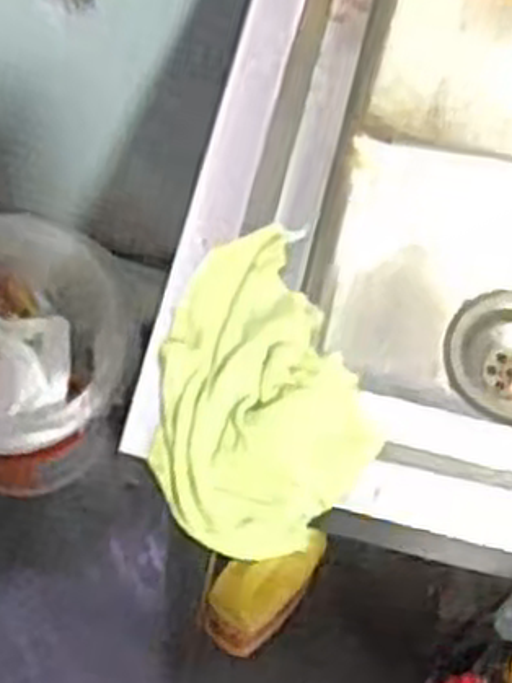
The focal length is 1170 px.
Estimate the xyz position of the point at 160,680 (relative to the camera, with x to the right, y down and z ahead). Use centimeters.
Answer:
(-10.9, 38.9, 130.2)

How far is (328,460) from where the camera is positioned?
62.3cm

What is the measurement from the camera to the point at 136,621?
4.322 ft

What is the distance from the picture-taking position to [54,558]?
4.344ft

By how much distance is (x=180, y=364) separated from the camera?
642 millimetres

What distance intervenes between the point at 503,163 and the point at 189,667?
0.65 meters

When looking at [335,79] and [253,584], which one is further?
[253,584]

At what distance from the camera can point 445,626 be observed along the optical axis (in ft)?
3.96

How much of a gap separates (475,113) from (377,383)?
22.6 centimetres

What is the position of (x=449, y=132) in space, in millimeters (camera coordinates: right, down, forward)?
(148, -158, 950)

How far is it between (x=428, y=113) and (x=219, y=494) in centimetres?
43.5

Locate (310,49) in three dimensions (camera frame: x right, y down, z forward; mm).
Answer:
(32, -177, 759)

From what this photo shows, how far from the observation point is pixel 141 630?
1315 mm

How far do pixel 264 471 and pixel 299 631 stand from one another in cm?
69.8

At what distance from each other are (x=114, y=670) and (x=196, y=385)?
0.77m

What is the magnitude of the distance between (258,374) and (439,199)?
1.420 feet

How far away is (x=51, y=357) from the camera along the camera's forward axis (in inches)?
49.97

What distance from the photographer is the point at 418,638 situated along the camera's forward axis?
1.22 meters

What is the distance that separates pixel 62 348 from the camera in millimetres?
1274
